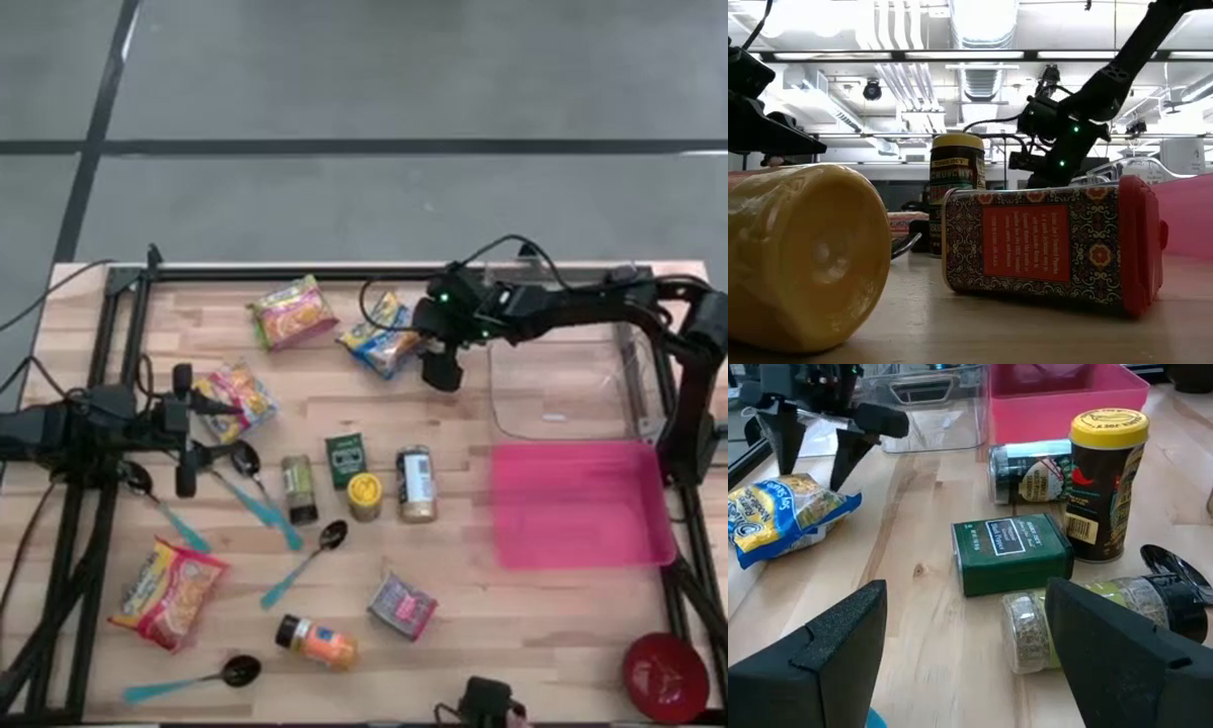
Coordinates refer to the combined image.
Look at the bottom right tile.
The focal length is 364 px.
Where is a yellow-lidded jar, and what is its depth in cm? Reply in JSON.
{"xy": [1105, 482], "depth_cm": 24.4}
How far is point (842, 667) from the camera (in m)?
0.069
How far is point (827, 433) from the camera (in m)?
0.562
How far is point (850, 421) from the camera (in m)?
0.378
